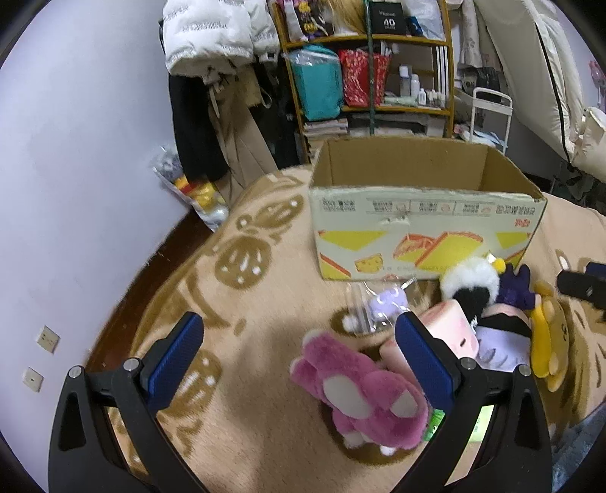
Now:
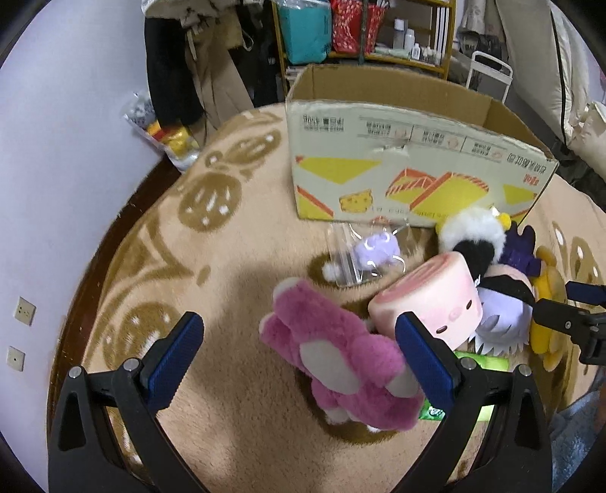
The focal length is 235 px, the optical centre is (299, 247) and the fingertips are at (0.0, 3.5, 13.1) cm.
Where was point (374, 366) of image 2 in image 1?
[382, 394]
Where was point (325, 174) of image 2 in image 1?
[342, 244]
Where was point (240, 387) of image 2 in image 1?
[272, 418]
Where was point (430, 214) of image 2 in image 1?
[433, 267]
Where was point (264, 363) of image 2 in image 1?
[292, 398]
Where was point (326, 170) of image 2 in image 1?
[343, 241]
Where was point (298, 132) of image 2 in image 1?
[319, 212]
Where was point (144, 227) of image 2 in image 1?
[182, 281]
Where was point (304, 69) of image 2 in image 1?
[321, 143]
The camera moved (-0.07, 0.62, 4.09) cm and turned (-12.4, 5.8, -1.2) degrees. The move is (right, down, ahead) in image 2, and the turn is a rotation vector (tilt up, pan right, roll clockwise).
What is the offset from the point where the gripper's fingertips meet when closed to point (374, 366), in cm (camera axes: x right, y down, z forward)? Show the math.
Same point in image 1: (382, 394)
Lens distortion: too large to triangulate
Estimated depth ≈ 9.7 cm
Right of the camera ≈ 3.6 cm
Down from the camera ≈ 5.7 cm
Offset = (right, down, depth) - fingertips = (3.6, 5.7, 9.7) - (0.0, 3.5, 13.1) = (3.6, 2.2, -3.4) cm
Between the fingers? maybe
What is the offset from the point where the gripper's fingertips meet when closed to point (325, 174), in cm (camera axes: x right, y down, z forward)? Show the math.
Same point in image 1: (342, 244)
Lens distortion: too large to triangulate
Estimated depth ≈ 17.1 cm
Right of the camera ≈ 1.9 cm
Down from the camera ≈ -5.5 cm
Offset = (right, down, depth) - fingertips = (1.9, -5.5, 17.1) - (0.0, 3.5, 13.1) = (1.9, -9.0, 4.0) cm
Between the fingers? no
